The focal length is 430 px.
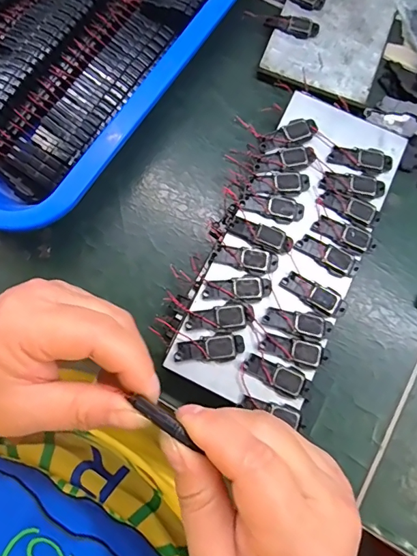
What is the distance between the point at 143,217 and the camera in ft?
0.937

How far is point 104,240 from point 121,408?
131 millimetres

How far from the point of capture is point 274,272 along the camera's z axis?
0.260m

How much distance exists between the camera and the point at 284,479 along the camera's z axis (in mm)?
168

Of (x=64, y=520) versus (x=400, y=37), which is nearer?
(x=64, y=520)

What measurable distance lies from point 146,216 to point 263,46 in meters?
0.157

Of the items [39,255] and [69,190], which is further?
[39,255]

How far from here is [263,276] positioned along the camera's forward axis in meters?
0.259

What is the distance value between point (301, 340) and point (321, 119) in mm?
143

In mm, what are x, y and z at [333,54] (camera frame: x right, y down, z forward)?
(90, -164, 316)

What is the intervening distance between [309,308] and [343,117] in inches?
5.11

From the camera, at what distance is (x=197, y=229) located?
29.0cm

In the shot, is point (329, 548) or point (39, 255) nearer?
point (329, 548)

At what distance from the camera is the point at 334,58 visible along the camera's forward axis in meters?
0.315

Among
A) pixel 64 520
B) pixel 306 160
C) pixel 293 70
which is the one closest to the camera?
pixel 64 520

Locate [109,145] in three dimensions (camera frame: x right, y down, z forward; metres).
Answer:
(-0.059, -0.079, 0.247)

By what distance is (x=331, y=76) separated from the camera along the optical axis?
1.026 feet

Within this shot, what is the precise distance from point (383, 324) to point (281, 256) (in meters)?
0.086

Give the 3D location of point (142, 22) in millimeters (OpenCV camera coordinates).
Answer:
(-47, -182, 293)

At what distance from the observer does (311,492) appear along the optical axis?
17.6 centimetres

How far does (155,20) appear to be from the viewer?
0.294 meters

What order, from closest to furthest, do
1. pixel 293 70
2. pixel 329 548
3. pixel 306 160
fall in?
pixel 329 548 → pixel 306 160 → pixel 293 70
